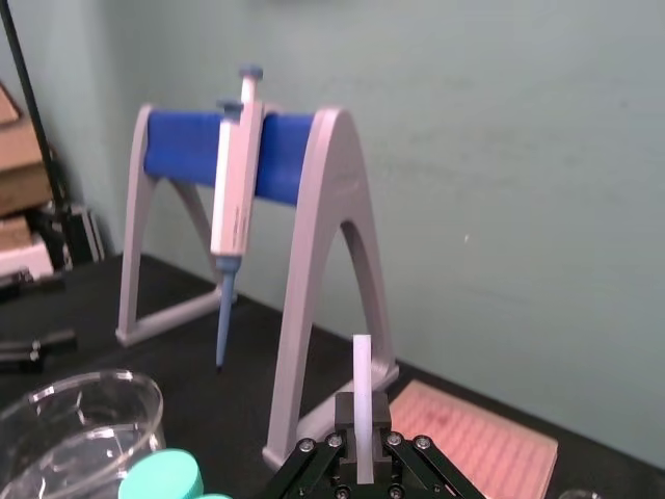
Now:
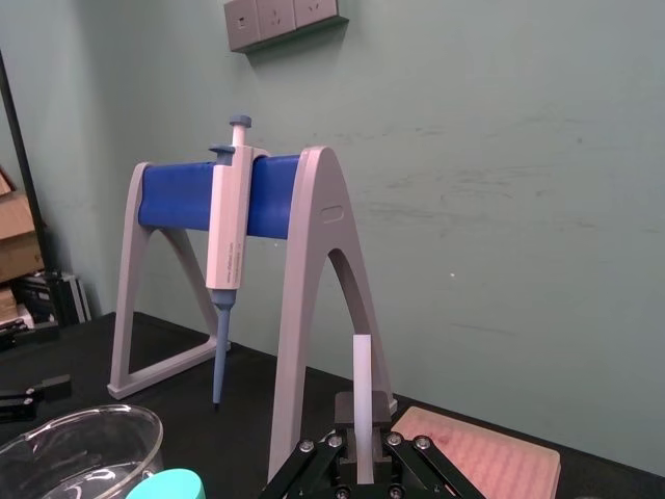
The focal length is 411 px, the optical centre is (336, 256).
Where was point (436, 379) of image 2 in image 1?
[439, 340]
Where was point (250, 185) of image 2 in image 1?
[260, 144]
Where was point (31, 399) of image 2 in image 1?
[37, 355]
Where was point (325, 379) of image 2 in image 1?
[331, 340]
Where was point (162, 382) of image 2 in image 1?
[168, 330]
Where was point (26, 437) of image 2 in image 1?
[30, 400]
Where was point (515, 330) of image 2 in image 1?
[525, 299]
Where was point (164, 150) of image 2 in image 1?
[174, 84]
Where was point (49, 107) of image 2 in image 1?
[52, 28]
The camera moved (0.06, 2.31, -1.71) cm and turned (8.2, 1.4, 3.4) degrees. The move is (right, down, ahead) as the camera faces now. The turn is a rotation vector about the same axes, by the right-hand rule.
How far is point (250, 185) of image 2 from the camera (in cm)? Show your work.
In image 1: (260, 144)
Lens distortion: small
Corrected for the turn = (260, 144) rotated by (-8.2, -1.4, -3.4) degrees = (247, 210)
Parallax in y = 210 - 185 = 25 px
Pixels from centre = 210 - 256 = -46 px
Depth = (focal length * move down - pixels from centre * move ahead) / parallax = (411 * 2.31 - (-46) * (-1.71)) / 25 = (949.41 - 78.66) / 25 = 870.75 / 25 = 34.8 cm
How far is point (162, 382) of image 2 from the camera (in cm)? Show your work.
In image 1: (168, 330)
Lens distortion: small
Corrected for the turn = (168, 330) rotated by (-8.2, -1.4, -3.4) degrees = (156, 405)
Parallax in y = 405 - 382 = 23 px
Pixels from centre = 405 - 256 = 149 px
Depth = (focal length * move down - pixels from centre * move ahead) / parallax = (411 * 2.31 - 149 * (-1.71)) / 23 = (949.41 - (-254.79)) / 23 = 1204.2 / 23 = 52.4 cm
